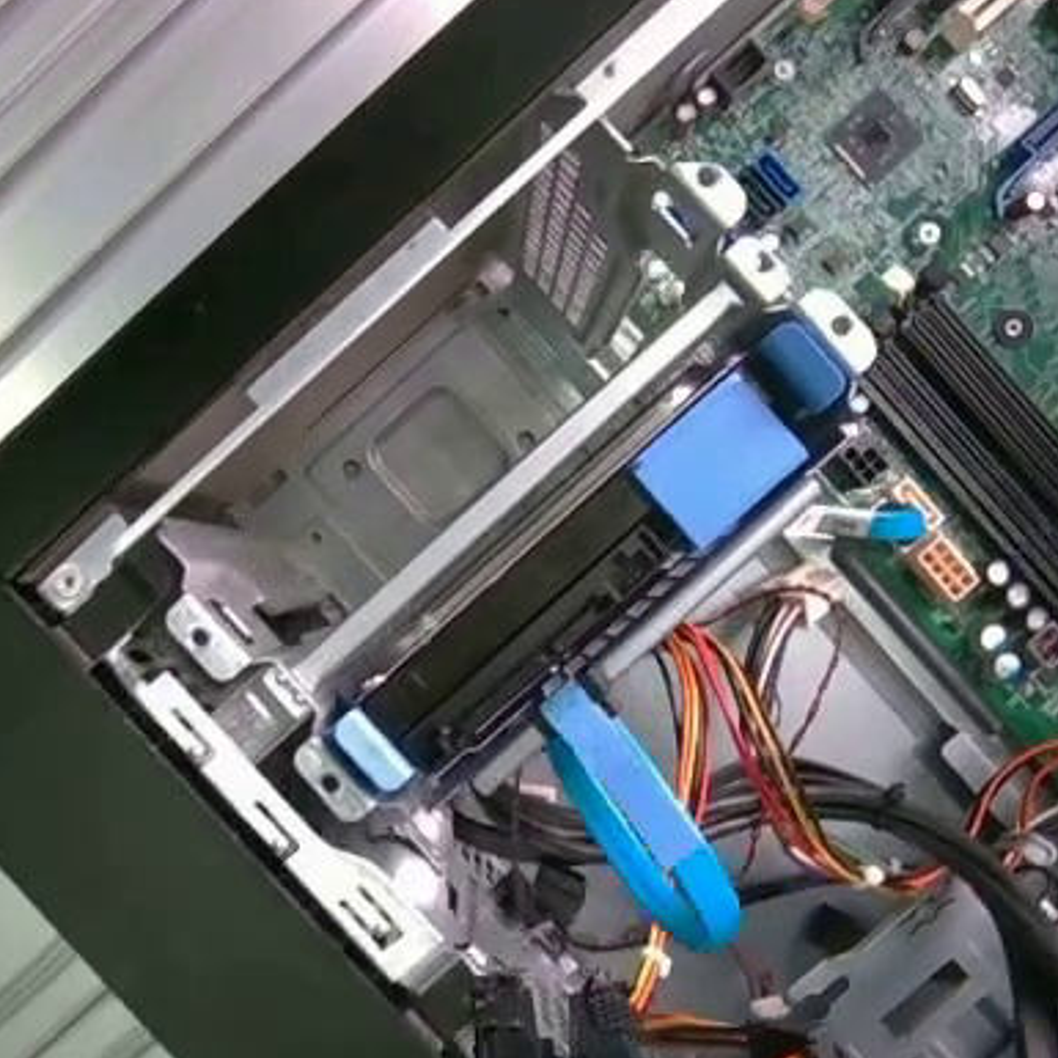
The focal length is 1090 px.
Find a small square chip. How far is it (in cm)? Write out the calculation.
Location: (878, 136)
Opposite edges: (847, 165), (901, 111)
Size in pixels = √((901 − 847)² + (165 − 111)²) = 76 px
Actual size ≈ 2.4 cm
Depth = focal length × actual size ÷ size in pixels = 1090 × 2.4 ÷ 76 = 34.4 cm
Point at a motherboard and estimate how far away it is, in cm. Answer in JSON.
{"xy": [1048, 149], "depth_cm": 33.2}
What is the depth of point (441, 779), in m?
0.213
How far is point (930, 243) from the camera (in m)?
0.334
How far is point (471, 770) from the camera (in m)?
0.213
